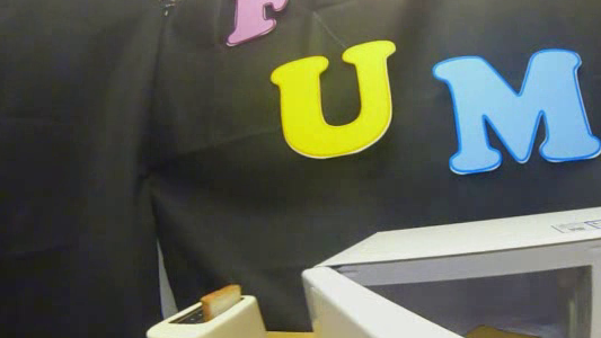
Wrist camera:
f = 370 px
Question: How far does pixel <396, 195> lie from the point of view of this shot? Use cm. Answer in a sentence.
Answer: The estimated depth of pixel <396, 195> from the camera is 78.8 cm.

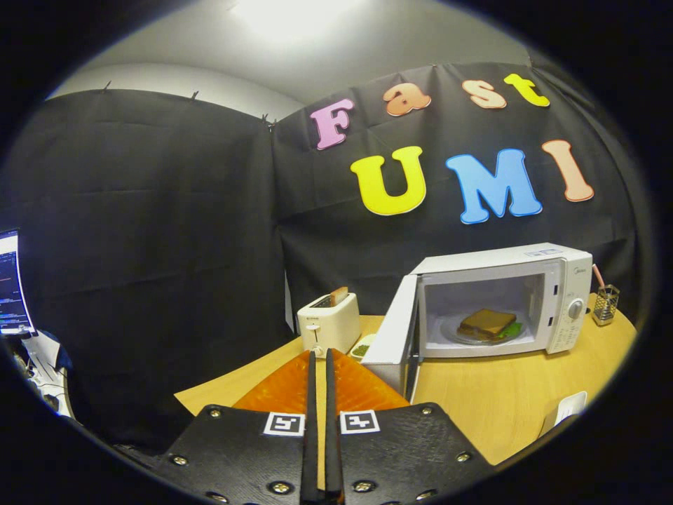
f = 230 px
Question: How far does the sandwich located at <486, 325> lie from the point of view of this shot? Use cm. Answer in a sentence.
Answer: The estimated depth of the sandwich located at <486, 325> from the camera is 43.4 cm.

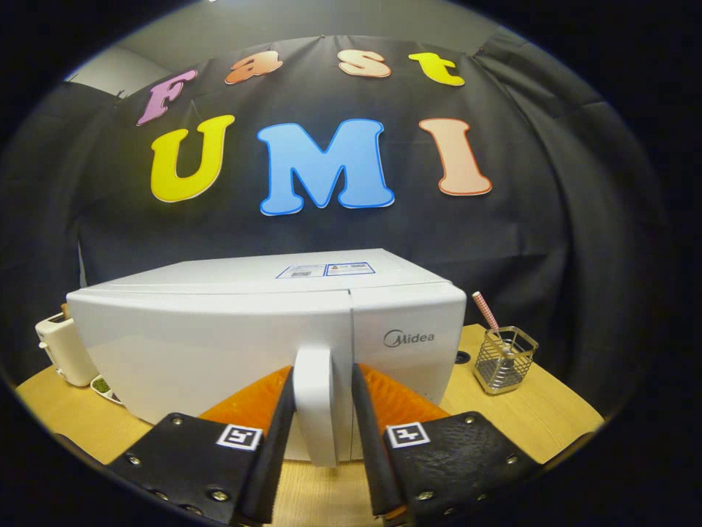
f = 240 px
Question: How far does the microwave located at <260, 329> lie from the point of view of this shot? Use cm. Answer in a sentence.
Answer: The estimated depth of the microwave located at <260, 329> from the camera is 13.6 cm.

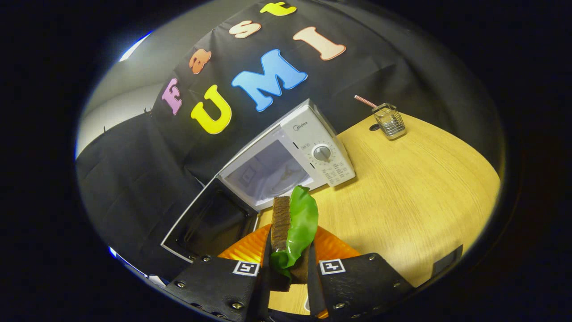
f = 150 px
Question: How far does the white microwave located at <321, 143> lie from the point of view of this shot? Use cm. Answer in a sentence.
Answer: The estimated depth of the white microwave located at <321, 143> from the camera is 32.5 cm.

